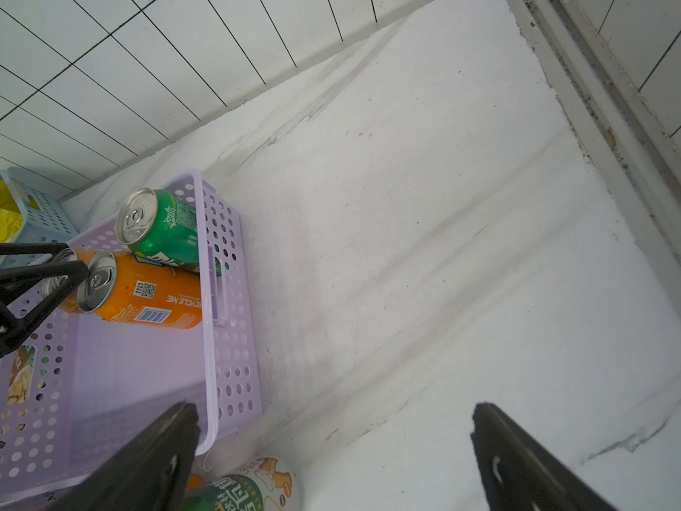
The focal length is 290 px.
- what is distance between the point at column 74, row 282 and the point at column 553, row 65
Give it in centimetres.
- 49.2cm
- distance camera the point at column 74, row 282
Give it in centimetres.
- 24.6cm
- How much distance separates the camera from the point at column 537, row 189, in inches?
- 10.2in
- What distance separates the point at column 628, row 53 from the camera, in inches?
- 11.5in
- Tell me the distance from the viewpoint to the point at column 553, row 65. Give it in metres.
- 0.290m
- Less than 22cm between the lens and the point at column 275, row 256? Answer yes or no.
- No
